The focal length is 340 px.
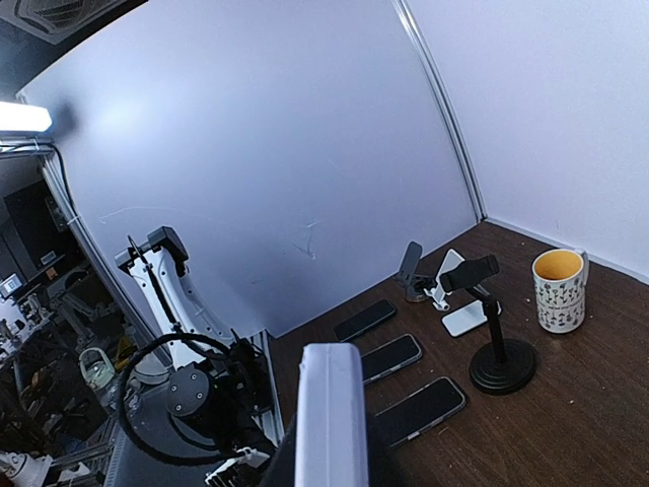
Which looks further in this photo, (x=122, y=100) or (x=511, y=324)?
(x=122, y=100)

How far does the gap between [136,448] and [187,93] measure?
0.868m

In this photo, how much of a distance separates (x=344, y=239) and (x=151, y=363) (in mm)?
668

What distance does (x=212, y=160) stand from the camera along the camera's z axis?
0.777m

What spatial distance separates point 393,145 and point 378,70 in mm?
205

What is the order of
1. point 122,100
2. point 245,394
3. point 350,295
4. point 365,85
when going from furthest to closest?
1. point 350,295
2. point 365,85
3. point 122,100
4. point 245,394

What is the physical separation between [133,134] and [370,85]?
0.605m

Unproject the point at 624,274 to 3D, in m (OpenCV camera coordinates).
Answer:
(0.571, 0.064, 0.494)

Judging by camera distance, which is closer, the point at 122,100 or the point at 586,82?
the point at 586,82

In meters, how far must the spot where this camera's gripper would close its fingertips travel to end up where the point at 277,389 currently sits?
0.661

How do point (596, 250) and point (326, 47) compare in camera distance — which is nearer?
point (596, 250)

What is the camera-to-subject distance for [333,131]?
83.1 cm

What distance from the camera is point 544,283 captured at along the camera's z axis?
45.7cm

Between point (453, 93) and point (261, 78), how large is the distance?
1.662 feet

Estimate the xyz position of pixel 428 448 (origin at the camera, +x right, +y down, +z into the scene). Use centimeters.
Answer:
(14.3, 30.1, 42.3)

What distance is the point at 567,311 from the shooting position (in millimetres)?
450

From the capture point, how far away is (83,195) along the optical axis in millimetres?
709

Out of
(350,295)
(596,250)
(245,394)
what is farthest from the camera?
(350,295)

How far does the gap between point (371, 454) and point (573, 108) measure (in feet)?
2.248

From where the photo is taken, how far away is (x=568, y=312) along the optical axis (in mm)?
451

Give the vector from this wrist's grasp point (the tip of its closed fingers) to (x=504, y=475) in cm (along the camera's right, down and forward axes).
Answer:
(22.3, 24.6, 23.9)

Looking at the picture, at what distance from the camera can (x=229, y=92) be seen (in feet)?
2.437

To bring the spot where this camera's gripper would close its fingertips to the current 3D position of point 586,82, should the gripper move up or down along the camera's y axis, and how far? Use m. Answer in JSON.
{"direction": "up", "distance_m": 0.331}

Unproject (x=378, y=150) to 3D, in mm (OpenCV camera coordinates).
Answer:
(129, -237, 873)

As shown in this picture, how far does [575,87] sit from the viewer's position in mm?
467

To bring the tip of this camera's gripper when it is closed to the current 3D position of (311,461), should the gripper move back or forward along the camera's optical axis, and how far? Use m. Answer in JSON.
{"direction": "back", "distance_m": 0.030}

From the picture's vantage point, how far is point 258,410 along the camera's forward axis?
0.637m
